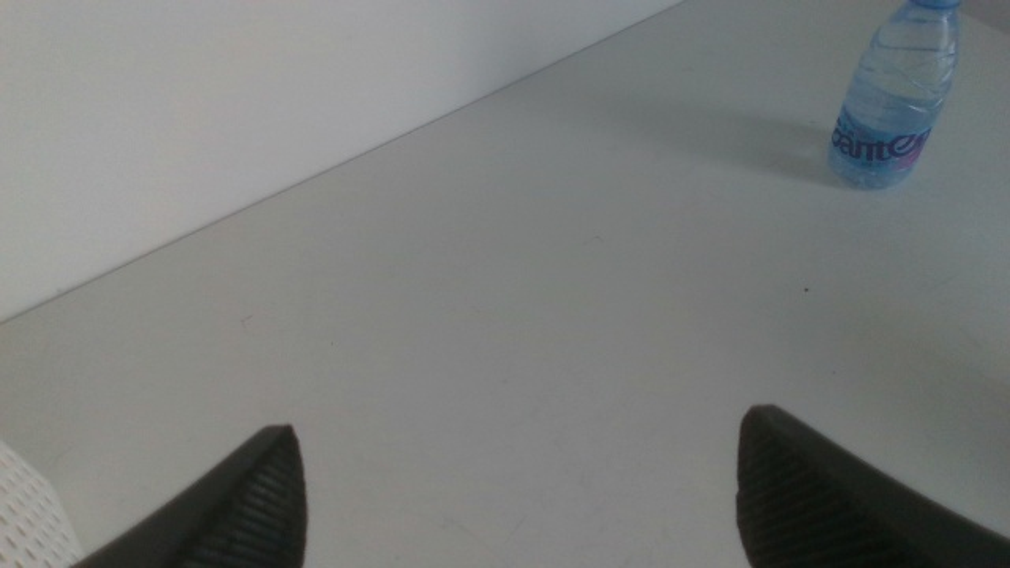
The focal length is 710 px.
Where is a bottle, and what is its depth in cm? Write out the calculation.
Pixel: (900, 87)
Opposite edges: (855, 71), (941, 107)
Size in pixels = sqrt((941 - 855)**2 + (107 - 71)**2) = 93 px
Actual size ~ 6.1 cm
Depth = focal length * actual size / size in pixels = 710 * 6.1 / 93 = 46.6 cm
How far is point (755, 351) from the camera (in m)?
0.488
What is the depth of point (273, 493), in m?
0.104
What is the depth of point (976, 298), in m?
0.494
